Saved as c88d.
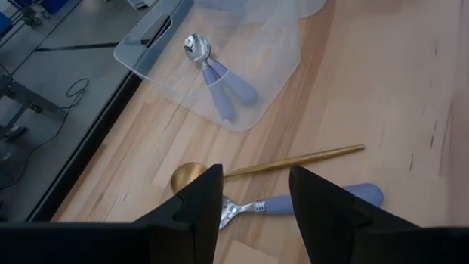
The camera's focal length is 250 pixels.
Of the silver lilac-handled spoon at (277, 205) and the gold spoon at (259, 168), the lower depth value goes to the silver lilac-handled spoon.
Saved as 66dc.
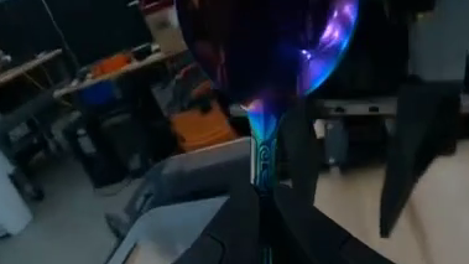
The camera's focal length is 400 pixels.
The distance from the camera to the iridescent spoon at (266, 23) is 3.7 inches.
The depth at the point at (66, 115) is 148.6 inches.
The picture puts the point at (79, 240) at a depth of 95.6 inches.
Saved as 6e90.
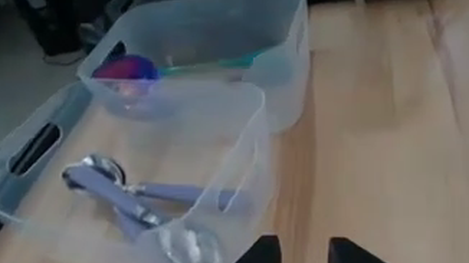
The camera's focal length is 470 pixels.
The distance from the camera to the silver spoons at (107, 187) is 15.1 inches.
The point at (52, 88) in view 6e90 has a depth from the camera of 103.6 inches.
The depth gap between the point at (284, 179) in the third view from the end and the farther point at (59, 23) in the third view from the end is 145.7 inches.
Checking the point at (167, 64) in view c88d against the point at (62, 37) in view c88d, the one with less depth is the point at (167, 64) in view c88d.
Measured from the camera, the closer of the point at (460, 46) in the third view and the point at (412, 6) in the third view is the point at (460, 46) in the third view.
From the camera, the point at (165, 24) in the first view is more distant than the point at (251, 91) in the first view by 3.2 inches.
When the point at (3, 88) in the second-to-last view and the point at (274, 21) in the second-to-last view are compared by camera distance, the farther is the point at (3, 88) in the second-to-last view.
